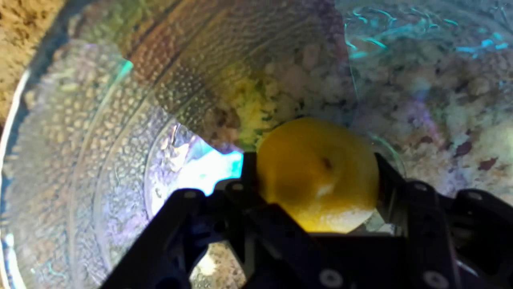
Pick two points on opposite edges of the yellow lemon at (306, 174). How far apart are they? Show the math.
Actual span: about 5.8 cm
Edges: (257, 173), (378, 176)
Span in pixels = sqrt((378 - 257)^2 + (176 - 173)^2) = 121 px
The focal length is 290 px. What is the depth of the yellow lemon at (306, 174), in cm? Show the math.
Distance = focal length * actual span / span in pixels = 290 * 5.8 / 121 = 13.9 cm
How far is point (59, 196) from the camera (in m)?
0.109
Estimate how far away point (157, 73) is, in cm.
11.2
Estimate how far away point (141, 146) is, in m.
0.136
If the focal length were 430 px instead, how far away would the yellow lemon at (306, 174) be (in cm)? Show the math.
Distance = focal length * actual span / span in pixels = 430 * 5.8 / 121 = 20.6 cm
